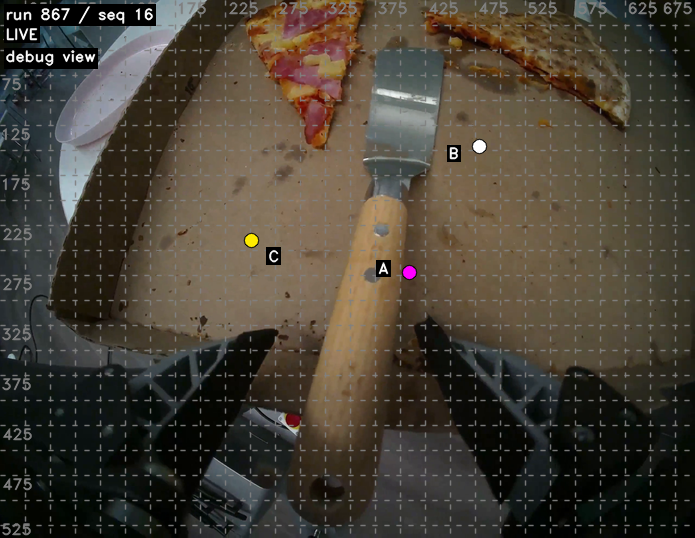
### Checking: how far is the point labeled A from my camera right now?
14.5 cm

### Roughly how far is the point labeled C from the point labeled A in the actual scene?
9.8 cm

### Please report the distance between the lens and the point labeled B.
16.4 cm

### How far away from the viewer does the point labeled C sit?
16.3 cm

